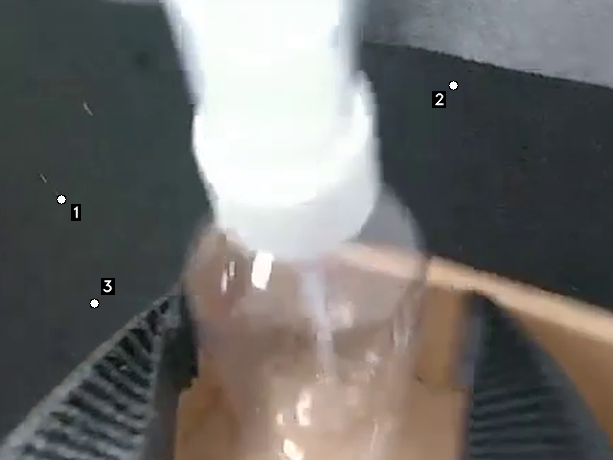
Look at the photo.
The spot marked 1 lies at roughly 23 centimeters from the camera.
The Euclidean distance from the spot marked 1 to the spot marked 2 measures 16 centimeters.
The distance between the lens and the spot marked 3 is 21 centimeters.
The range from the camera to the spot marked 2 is 25 centimeters.
